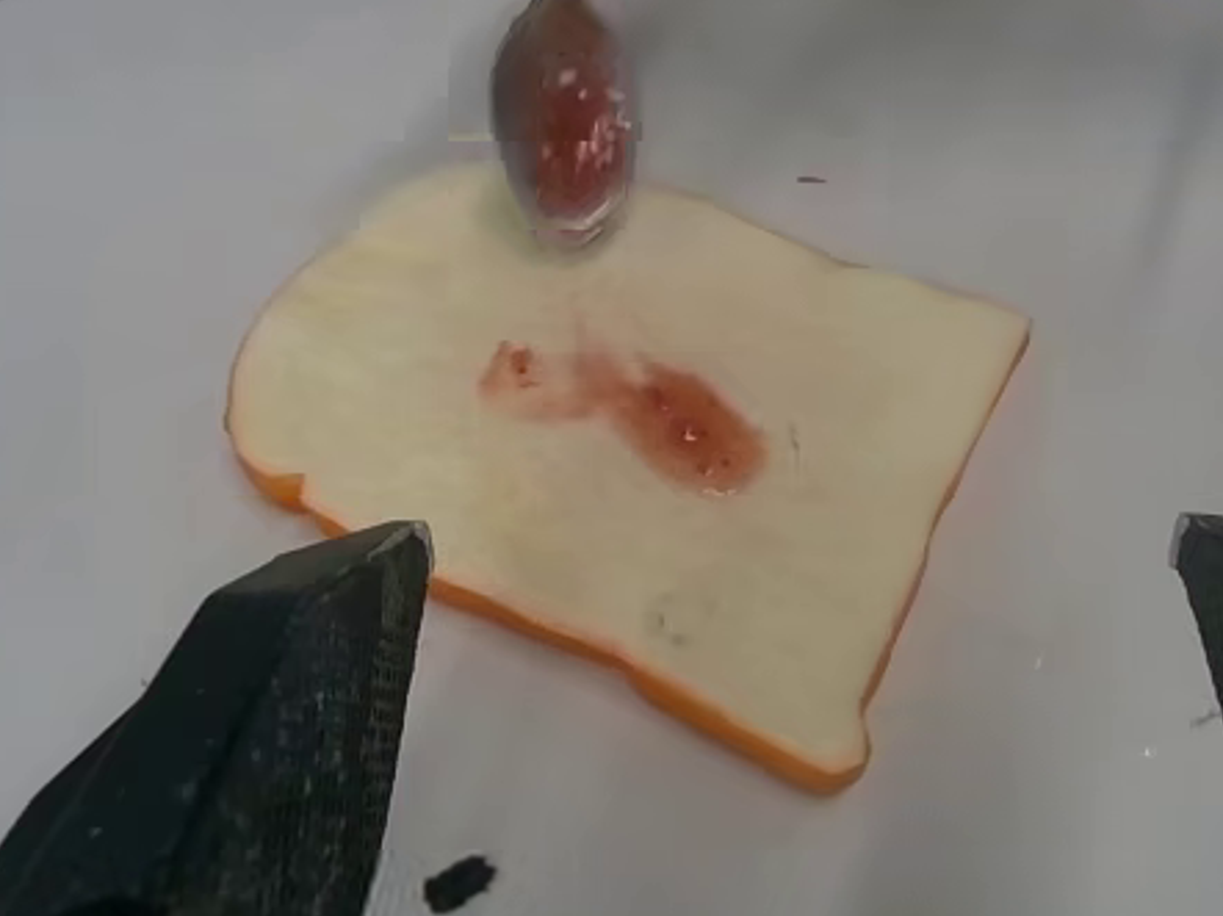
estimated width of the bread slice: 5 in
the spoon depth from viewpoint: 8 in
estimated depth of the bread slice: 8 in
